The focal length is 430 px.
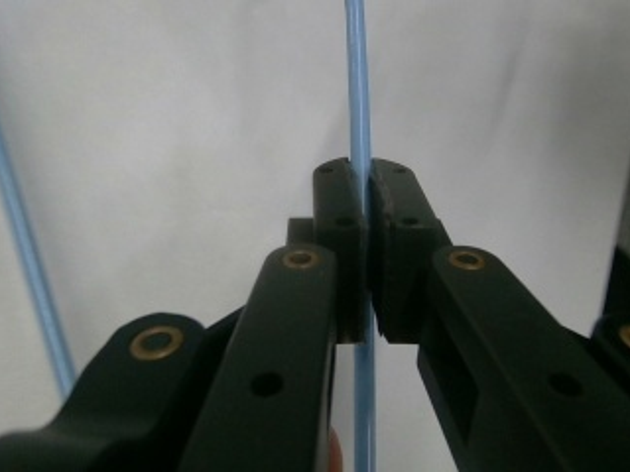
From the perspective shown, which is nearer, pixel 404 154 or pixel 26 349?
pixel 26 349

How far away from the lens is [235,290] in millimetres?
131

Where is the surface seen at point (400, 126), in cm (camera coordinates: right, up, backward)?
(3.3, 4.2, -16.4)

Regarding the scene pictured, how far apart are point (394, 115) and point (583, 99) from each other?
0.104 metres

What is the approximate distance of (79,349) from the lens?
116 millimetres

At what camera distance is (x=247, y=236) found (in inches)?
5.36

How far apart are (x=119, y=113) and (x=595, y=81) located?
0.213 meters

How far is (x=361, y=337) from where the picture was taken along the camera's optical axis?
0.089m

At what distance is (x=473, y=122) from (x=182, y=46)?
0.116 metres

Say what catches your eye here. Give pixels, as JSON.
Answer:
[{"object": "blue hanger", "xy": [357, 118]}]

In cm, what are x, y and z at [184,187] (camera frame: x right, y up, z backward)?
(-4.1, 1.5, -13.5)

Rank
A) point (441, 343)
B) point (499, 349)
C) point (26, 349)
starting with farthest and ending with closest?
point (26, 349)
point (441, 343)
point (499, 349)

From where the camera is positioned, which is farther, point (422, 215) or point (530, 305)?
point (422, 215)

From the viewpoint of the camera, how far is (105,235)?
125 millimetres

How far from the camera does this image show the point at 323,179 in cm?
10.7

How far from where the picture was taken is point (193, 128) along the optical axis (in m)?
0.140

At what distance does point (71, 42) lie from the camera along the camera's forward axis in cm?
13.6

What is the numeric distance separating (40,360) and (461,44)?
0.631 feet
